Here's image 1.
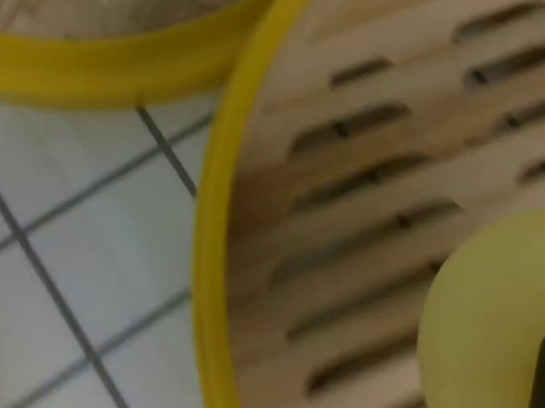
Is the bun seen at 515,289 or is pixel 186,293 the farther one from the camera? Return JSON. {"estimate": "pixel 186,293"}
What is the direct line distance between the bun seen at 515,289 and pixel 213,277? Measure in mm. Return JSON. {"estimate_mm": 63}
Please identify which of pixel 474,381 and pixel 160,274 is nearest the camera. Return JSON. {"estimate": "pixel 474,381"}
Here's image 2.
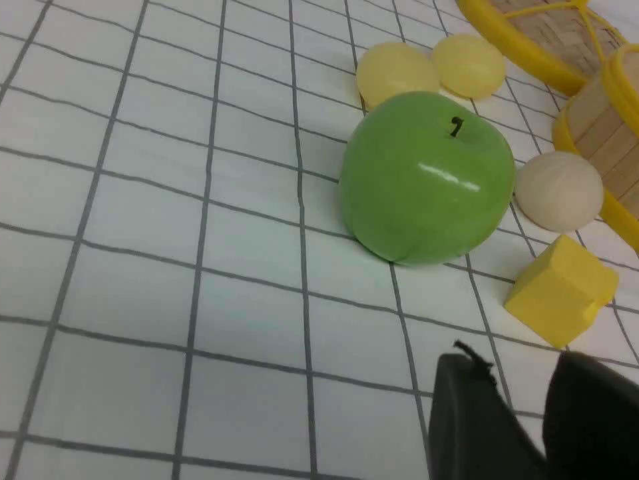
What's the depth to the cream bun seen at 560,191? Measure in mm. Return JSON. {"estimate_mm": 363}
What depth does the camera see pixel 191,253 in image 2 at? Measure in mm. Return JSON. {"estimate_mm": 250}
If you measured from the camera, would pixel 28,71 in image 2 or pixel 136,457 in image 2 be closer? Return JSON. {"estimate": "pixel 136,457 in image 2"}
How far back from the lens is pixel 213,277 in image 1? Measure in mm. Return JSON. {"estimate_mm": 151}
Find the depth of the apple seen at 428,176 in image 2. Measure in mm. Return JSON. {"estimate_mm": 253}
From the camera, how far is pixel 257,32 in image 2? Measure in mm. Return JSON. {"estimate_mm": 393}
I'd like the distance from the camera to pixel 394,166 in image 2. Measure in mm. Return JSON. {"estimate_mm": 256}
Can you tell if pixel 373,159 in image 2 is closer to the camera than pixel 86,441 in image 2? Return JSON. {"estimate": false}
